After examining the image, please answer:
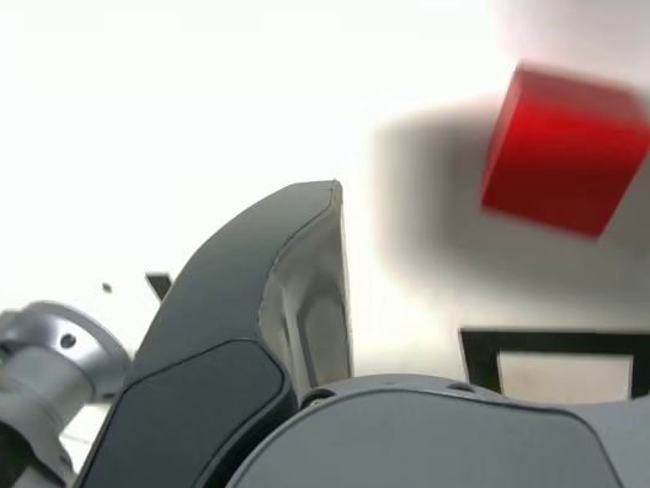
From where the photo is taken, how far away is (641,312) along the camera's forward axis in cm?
21.0

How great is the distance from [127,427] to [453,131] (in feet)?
0.53

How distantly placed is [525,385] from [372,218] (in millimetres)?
127

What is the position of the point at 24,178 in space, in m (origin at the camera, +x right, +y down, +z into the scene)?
(-0.183, -0.040, 0.293)

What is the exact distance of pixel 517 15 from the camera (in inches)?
6.26

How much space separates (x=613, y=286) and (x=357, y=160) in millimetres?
125

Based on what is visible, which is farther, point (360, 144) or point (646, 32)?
point (360, 144)

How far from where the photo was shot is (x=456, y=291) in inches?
9.32

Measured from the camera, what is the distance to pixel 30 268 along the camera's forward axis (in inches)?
13.75

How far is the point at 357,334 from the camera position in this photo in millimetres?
278

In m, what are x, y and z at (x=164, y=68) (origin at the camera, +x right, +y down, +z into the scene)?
(-0.073, -0.080, 0.216)

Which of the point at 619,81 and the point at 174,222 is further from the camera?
the point at 174,222

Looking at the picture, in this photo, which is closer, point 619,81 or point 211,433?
point 211,433

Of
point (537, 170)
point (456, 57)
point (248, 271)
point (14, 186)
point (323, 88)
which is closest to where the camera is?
point (248, 271)

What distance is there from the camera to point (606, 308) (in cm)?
21.5

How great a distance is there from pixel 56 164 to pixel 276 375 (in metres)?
0.26

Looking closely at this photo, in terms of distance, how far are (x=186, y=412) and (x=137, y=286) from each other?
0.27 metres

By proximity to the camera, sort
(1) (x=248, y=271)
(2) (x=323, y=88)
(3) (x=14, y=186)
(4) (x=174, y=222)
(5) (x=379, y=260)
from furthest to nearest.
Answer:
1. (3) (x=14, y=186)
2. (4) (x=174, y=222)
3. (5) (x=379, y=260)
4. (2) (x=323, y=88)
5. (1) (x=248, y=271)

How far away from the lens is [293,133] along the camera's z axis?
0.21 m

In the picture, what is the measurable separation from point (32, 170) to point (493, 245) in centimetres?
26.4

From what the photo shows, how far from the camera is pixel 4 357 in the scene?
369 mm

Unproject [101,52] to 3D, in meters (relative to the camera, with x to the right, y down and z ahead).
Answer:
(-0.104, -0.089, 0.222)

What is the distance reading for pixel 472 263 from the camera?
22.4 cm
